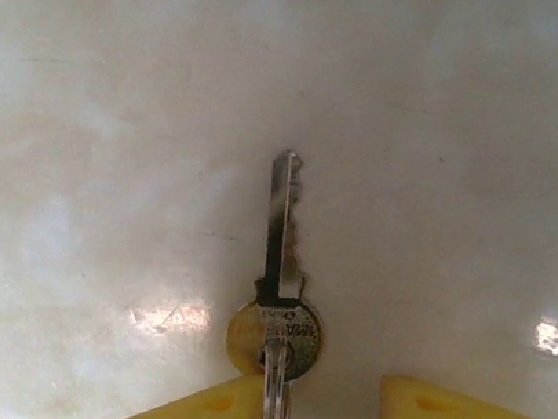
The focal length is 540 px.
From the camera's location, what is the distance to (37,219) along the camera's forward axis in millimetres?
98

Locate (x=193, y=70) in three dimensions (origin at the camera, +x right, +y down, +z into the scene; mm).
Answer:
(-13, -22, 85)

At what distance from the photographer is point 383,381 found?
9.2 centimetres

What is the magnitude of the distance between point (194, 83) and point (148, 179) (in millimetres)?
18

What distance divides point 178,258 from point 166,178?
0.014 meters

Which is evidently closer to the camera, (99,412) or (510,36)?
(510,36)

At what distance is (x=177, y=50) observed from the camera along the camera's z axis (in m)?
0.085

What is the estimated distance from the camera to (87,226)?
9.6cm

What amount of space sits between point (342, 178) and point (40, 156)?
0.051 m

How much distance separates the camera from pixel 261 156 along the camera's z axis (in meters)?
0.087

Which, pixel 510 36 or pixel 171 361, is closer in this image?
pixel 510 36

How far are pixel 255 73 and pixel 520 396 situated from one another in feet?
0.227

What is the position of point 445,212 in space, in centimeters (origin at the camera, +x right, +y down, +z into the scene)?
(2.6, 0.1, 8.3)

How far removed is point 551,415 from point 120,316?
0.253 ft

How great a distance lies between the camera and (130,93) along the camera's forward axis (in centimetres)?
8.8

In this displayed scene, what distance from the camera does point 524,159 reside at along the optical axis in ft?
0.258

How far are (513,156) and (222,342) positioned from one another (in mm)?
58

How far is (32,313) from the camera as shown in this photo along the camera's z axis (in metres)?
0.103

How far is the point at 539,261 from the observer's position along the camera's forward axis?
0.271ft

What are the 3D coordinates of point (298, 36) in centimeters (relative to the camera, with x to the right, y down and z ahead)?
(0.3, -2.6, 8.0)
